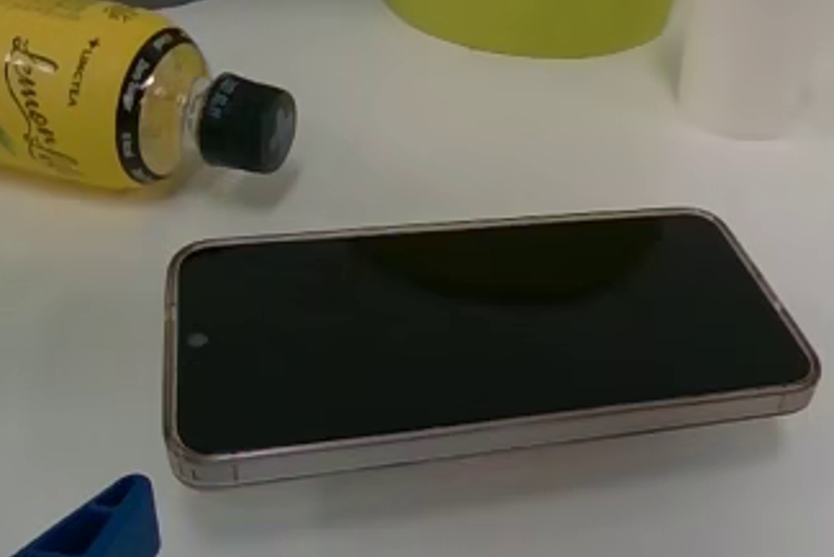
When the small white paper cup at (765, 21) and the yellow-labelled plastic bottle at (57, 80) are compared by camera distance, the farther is the small white paper cup.
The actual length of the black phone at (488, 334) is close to 6.4 inches.
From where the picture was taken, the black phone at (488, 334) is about 10.2 inches away.
